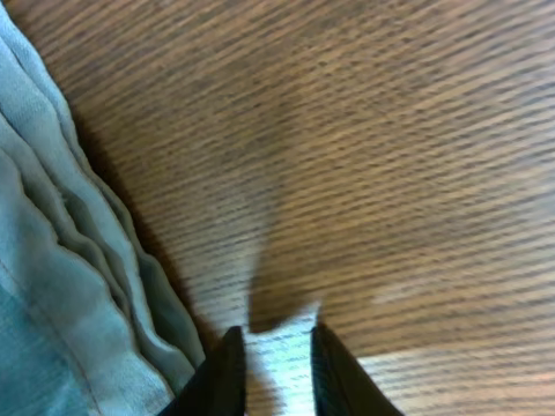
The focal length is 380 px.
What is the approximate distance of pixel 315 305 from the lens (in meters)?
0.09

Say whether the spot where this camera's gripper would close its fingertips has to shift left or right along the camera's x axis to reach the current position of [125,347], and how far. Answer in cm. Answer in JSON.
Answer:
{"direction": "left", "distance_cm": 4.4}

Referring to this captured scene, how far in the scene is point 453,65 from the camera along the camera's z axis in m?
0.07

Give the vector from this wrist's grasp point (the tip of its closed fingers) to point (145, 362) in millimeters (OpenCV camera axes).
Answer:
(-39, 9, 10)

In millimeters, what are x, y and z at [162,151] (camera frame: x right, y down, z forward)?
(-28, -14, 92)

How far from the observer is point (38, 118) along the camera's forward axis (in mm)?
96

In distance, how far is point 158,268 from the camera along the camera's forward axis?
0.10 meters

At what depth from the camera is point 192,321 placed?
0.10 m

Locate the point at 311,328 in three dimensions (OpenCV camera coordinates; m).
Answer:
(0.009, 0.031, 0.096)

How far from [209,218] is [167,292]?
1.02 inches

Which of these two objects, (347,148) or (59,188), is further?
(59,188)

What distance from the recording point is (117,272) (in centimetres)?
10.2

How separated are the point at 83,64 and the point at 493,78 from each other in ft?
0.30

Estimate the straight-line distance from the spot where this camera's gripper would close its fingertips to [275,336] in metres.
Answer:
0.006

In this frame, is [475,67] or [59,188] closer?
[475,67]

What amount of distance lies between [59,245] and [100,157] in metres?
0.03

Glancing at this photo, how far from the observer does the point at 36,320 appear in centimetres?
10.8

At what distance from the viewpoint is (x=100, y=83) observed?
0.09m

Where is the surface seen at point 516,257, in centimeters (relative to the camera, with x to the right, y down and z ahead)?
(5.0, 1.0, 7.6)

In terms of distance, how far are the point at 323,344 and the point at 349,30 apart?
64 millimetres

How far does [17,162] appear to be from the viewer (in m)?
0.10

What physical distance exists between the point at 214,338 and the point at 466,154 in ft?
0.26

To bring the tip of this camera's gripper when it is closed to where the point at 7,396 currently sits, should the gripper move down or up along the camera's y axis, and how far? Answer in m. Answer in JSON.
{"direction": "down", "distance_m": 0.024}

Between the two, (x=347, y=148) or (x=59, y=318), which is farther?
(x=59, y=318)

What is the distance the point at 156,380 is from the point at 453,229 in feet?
0.29
